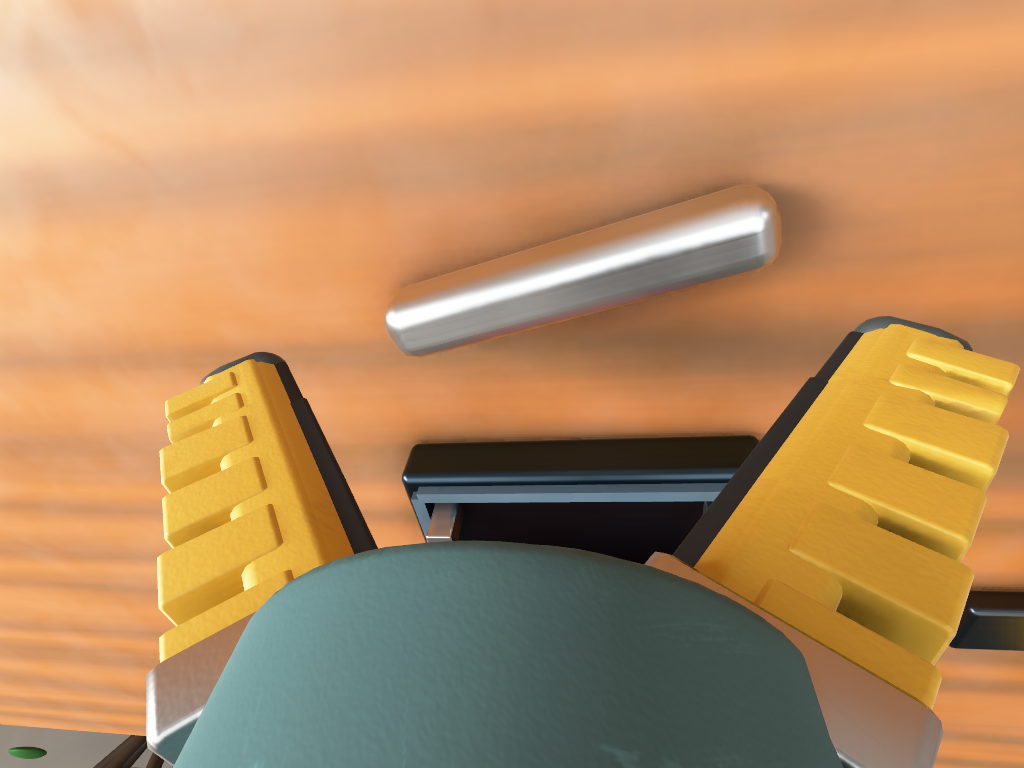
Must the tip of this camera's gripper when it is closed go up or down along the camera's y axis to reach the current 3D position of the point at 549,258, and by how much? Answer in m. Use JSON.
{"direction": "up", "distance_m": 0.038}

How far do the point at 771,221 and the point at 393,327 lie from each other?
0.11 m

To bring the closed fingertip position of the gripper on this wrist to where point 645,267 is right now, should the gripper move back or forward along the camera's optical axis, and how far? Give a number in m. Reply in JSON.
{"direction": "forward", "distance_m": 0.027}

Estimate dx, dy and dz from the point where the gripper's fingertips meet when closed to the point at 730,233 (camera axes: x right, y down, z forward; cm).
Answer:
(4.8, -4.1, 1.9)

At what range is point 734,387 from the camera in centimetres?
19.2

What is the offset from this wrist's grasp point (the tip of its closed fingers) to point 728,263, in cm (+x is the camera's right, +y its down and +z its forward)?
(4.9, -3.4, 2.4)

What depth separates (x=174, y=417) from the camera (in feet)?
0.34

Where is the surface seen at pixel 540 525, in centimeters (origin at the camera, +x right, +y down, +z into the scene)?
(1.2, 5.8, 21.8)

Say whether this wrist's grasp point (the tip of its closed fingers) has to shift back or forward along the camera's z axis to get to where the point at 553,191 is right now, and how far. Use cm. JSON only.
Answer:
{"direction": "forward", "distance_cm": 3.9}

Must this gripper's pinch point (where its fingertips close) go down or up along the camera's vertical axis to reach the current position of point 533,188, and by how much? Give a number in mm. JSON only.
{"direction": "up", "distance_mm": 60}

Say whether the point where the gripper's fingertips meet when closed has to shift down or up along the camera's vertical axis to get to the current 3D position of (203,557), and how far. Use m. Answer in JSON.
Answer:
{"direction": "down", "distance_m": 0.021}

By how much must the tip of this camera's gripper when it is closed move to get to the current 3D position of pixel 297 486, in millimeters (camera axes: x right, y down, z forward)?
(-41, 14, -37)

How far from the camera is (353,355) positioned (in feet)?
0.66

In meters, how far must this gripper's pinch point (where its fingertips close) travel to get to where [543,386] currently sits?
0.08

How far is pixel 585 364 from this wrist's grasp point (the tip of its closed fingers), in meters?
0.08

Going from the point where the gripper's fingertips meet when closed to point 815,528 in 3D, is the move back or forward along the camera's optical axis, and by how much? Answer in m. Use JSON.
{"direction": "back", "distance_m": 0.056}

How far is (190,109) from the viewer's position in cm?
15.4

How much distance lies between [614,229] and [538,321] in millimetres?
34

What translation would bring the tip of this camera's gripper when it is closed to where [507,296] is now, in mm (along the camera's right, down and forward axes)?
(-10, -28, 37)

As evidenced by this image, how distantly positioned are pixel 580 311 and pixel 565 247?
19 millimetres
